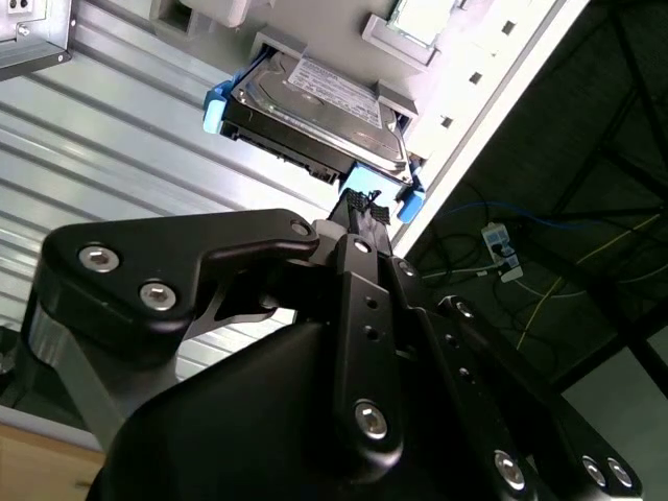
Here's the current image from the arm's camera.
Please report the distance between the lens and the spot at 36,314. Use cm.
7.3 cm.
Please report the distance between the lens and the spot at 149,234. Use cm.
8.3 cm.
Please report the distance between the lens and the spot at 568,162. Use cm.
116.8 cm.
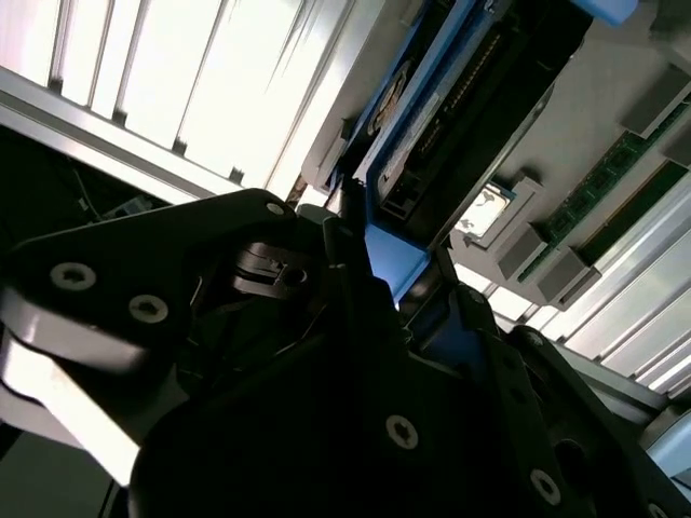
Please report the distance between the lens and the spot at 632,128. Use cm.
23.4 cm.
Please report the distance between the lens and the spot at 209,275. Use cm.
9.8 cm.
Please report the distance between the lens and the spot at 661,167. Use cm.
25.5 cm.
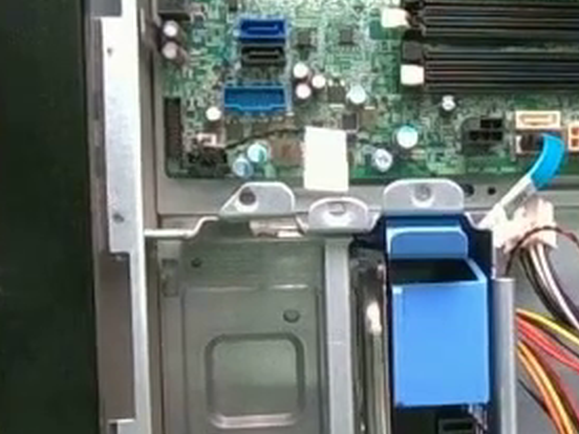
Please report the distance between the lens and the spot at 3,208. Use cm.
15.9 cm.
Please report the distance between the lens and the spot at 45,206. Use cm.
15.9 cm.
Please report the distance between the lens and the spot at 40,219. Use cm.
15.9 cm.
